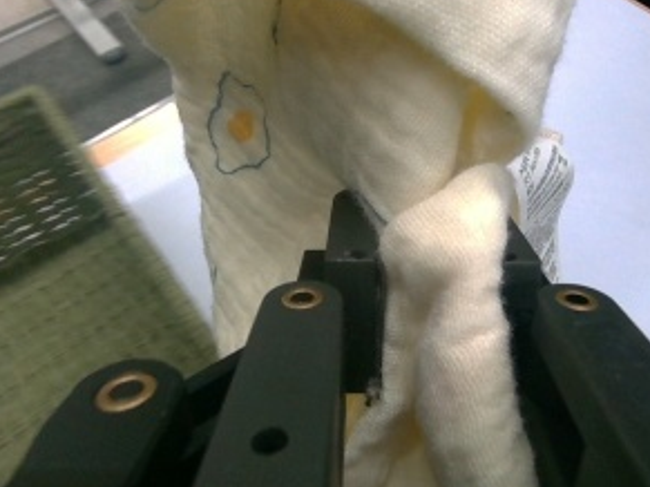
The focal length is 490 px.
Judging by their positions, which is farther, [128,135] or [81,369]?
[128,135]

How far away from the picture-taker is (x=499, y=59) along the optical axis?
8.1 centimetres

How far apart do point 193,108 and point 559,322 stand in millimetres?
121

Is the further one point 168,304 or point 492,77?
point 168,304

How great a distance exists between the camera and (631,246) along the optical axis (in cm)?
34.2

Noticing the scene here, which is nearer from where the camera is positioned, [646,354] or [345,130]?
[646,354]

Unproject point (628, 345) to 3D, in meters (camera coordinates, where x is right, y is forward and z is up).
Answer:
(0.042, 0.063, -0.014)

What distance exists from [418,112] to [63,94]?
1502 millimetres

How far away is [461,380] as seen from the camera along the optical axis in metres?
0.075

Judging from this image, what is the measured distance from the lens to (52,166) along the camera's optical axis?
322 mm

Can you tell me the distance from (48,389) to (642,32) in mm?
590

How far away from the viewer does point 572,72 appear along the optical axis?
430mm

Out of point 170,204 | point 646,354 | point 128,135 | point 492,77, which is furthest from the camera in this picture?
point 128,135

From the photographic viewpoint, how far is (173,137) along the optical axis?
1.363ft

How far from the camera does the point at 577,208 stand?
1.184 feet

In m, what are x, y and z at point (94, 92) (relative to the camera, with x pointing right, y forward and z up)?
(-0.609, 1.364, 0.404)

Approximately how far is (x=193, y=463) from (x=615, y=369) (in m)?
0.056

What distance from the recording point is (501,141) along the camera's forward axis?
0.293 ft

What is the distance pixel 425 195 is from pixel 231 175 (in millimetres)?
73

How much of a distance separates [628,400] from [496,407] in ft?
0.074

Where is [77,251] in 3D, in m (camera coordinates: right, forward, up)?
(-0.173, 0.363, -0.005)

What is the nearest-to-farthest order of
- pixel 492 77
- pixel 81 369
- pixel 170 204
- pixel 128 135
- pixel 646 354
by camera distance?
pixel 646 354 → pixel 492 77 → pixel 81 369 → pixel 170 204 → pixel 128 135

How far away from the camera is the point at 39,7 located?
1.535 meters
